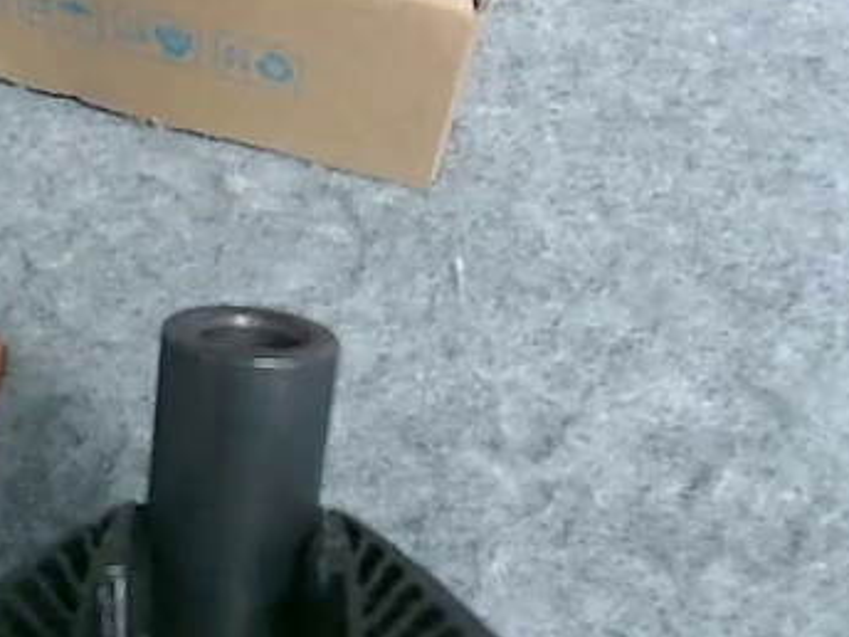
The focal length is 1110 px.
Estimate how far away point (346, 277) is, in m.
0.233
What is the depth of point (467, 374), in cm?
22.0
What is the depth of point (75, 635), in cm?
10.0
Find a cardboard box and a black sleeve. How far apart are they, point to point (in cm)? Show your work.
Cardboard box: pixel (132, 6), depth ≈ 22.8 cm
Black sleeve: pixel (245, 450), depth ≈ 10.5 cm
Difference in the image plane ≈ 8.2 cm
Depth difference = 22.8 − 10.5 = 12.3 cm
Distance = √(difference in the image plane² + depth difference²) = √(8.2² + 12.3²) = 14.8 cm
